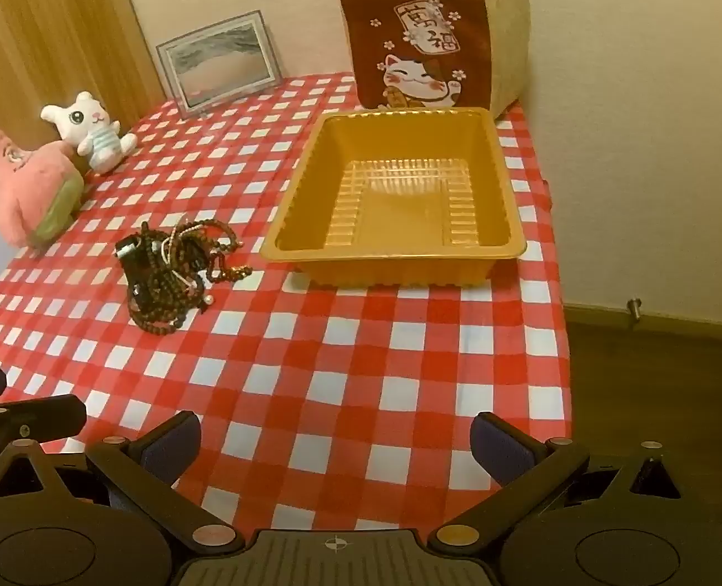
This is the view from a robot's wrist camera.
| depth gap the point at [265, 206] vs the tray at pixel [397, 260] (centimetres) | 14.8 |
| camera range to the point at [242, 386] (centimetres) | 31.2 |
| true distance the tray at pixel [397, 260] to the point at [242, 386] (centimetres) | 15.9 |
| camera-to-point at [338, 430] distance (centimetres) | 27.8 |
| the point at [71, 151] or the point at [504, 38] farther away | point at [71, 151] |
| estimated depth of the point at [51, 246] (centimetres) | 51.3 |
| measured depth of the point at [66, 108] (centimetres) | 54.9 |
| the point at [66, 108] distance from the point at [265, 206] (centimetres) | 47.1 |
